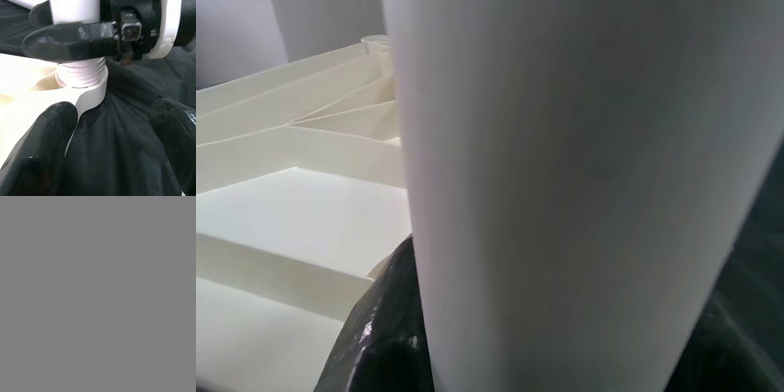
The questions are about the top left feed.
[INFO] estimated 3D distance, the corner socket at (85, 92) to the surface at (67, 16): 63 millimeters
[INFO] estimated depth of the corner socket at (85, 92): 144 millimeters
[INFO] depth reading for the surface at (86, 177): 126 millimeters
[INFO] depth reading for the surface at (190, 165): 62 millimeters
[INFO] range the surface at (105, 145) to the surface at (178, 134): 81 millimeters
[INFO] closest between the surface at (193, 92) and the surface at (105, 145): the surface at (105, 145)
